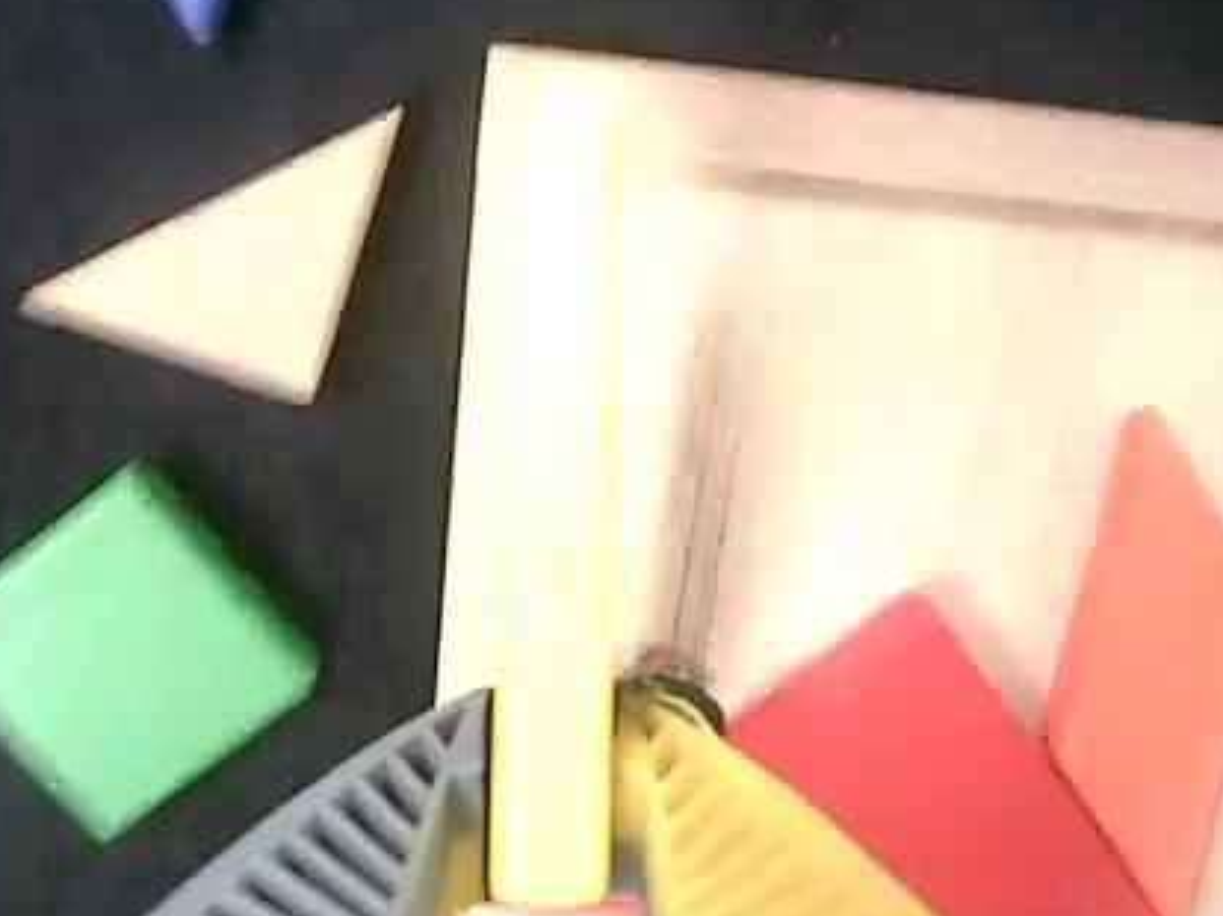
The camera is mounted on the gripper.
If someone said the orange parallelogram is to the right of the tan triangle located at <223, 282> in this photo, would they be right?
[A] no
[B] yes
Answer:
B
If the green square tows the red triangle located at <902, 787> behind it, which way is the pair heading in the image, left or right?
[A] left
[B] right
Answer:
A
Someone faces the lens and wants the orange parallelogram. Starting from the green square, which way should they reach, their right or left?
[A] right
[B] left
Answer:
B
If the camera swivels sideways, in which direction, right or left, is the square wooden tray located at <979, 155> lost before it is ever centred?
[A] left
[B] right
Answer:
A
With y pointing up, when moving the mouse from the tan triangle located at <223, 282> to the green square, is the vertical offset negative or positive?
[A] negative
[B] positive
Answer:
A
